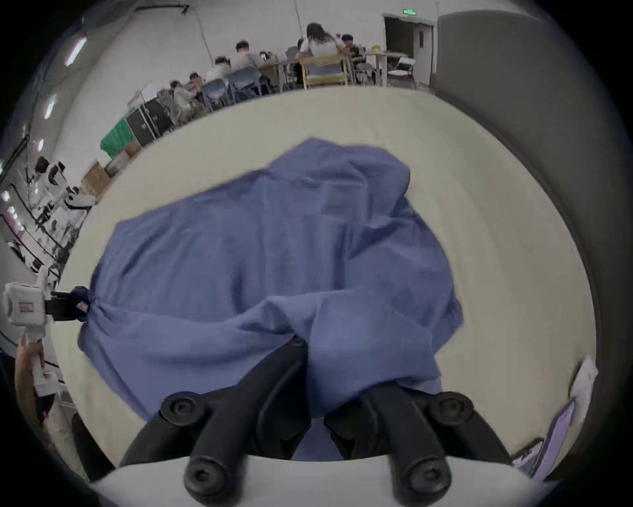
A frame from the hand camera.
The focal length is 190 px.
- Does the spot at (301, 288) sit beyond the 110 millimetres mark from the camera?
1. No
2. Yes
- 2. Yes
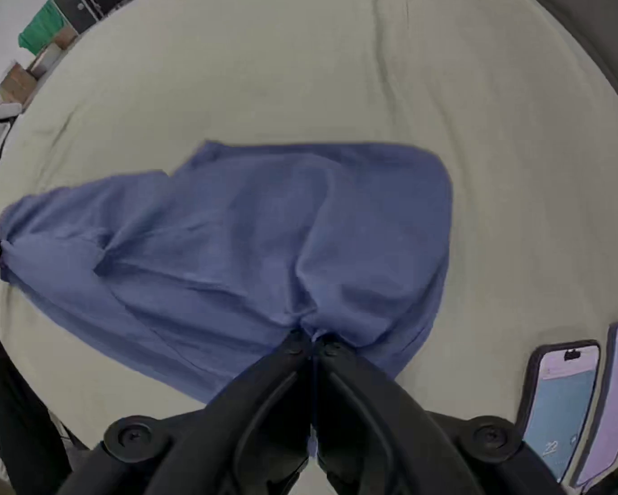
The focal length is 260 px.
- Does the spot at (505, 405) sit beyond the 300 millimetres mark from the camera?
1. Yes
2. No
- 2. No
